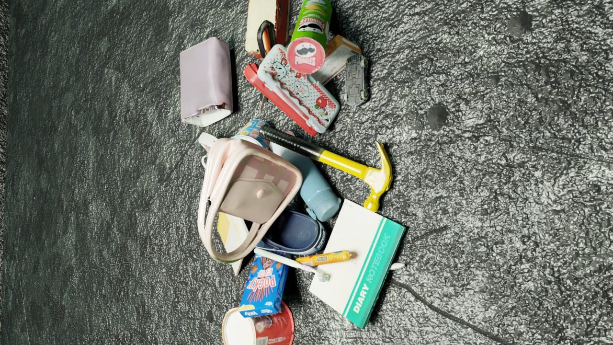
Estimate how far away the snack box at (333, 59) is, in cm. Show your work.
Edge pixels: (313, 77), (352, 41)
Real size parallel to the image plane ~ 11.1 cm
Size in the image = sqrt((352 - 313)**2 + (77 - 41)**2) = 53 px
Focal length ~ 440 px
Depth = focal length * real size / size in the image = 440 * 11.1 / 53 = 92.2 cm
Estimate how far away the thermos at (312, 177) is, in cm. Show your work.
Edge pixels: (271, 141), (329, 219)
Real size parallel to the image plane ~ 20.9 cm
Size in the image = sqrt((329 - 271)**2 + (219 - 141)**2) = 97 px
Depth = focal length * real size / size in the image = 440 * 20.9 / 97 = 94.8 cm
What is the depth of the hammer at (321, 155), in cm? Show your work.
Edge pixels: (262, 125), (379, 204)
Real size parallel to the image plane ~ 28.5 cm
Size in the image = sqrt((379 - 262)**2 + (204 - 125)**2) = 141 px
Depth = focal length * real size / size in the image = 440 * 28.5 / 141 = 88.9 cm
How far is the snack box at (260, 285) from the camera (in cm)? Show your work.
Edge pixels: (264, 256), (246, 317)
Real size parallel to the image plane ~ 13.6 cm
Size in the image = sqrt((264 - 246)**2 + (317 - 256)**2) = 64 px
Depth = focal length * real size / size in the image = 440 * 13.6 / 64 = 93.5 cm
